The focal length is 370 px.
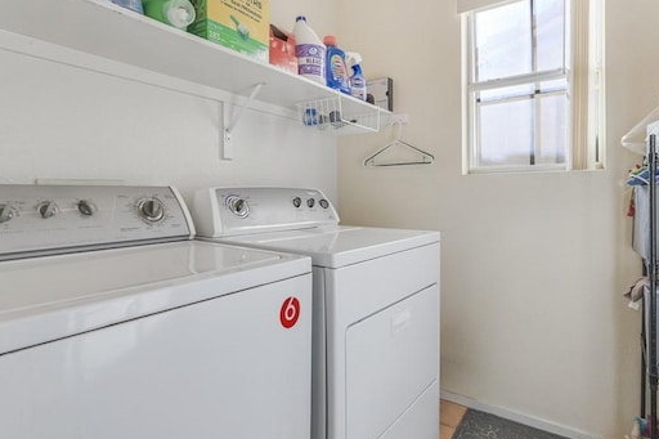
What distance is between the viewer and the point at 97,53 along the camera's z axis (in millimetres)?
1232

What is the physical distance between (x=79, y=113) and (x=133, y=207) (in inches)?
14.5

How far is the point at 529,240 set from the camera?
1.79 meters

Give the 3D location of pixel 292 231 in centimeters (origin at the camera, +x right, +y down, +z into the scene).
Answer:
(-15, 5, 160)

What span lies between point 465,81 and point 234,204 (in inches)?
55.2

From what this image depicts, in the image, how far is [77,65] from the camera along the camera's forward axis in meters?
1.21

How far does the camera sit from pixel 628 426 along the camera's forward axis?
5.25ft

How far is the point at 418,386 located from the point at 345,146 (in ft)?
4.88

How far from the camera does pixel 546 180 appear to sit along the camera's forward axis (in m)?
1.73

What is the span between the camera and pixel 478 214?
193 cm

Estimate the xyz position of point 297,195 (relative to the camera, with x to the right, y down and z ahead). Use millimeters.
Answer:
(-143, -114, 1722)

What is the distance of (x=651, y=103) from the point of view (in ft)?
4.88

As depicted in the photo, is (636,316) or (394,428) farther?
(636,316)

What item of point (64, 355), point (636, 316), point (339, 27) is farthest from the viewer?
point (339, 27)

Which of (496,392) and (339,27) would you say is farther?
(339,27)

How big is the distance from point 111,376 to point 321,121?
155 cm

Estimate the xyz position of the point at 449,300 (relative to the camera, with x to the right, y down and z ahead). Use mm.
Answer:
(673, 450, 2041)

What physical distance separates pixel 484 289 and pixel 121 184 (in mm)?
1721

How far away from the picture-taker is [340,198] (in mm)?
2425

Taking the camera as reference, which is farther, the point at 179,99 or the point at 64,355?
the point at 179,99

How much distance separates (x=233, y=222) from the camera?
139 cm

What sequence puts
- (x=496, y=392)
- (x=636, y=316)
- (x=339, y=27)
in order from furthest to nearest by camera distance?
(x=339, y=27) > (x=496, y=392) > (x=636, y=316)

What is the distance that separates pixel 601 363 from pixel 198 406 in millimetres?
1780
